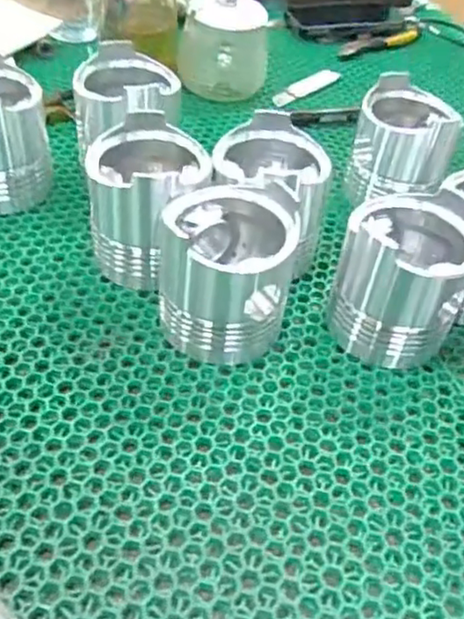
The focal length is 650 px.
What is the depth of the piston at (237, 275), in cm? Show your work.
Opposite edges: (228, 184), (228, 365)
True size ≈ 11.9 cm
Apparent size = 365 − 184 = 181 px
Depth = focal length × true size ÷ apparent size = 650 × 11.9 ÷ 181 = 42.7 cm
